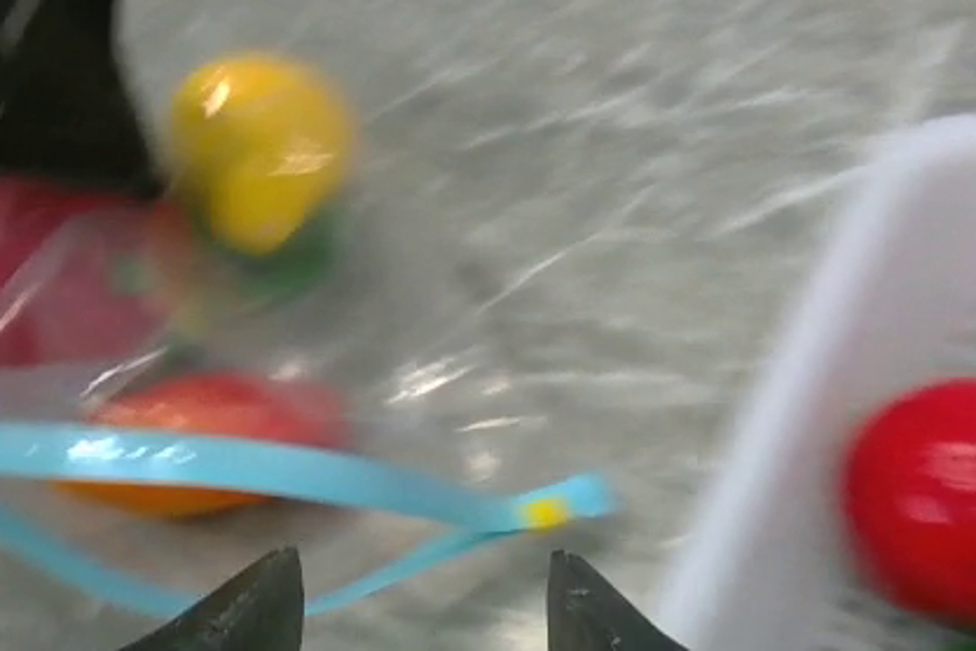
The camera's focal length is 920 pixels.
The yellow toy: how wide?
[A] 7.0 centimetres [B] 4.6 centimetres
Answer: A
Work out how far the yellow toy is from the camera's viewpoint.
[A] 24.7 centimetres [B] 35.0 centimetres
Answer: B
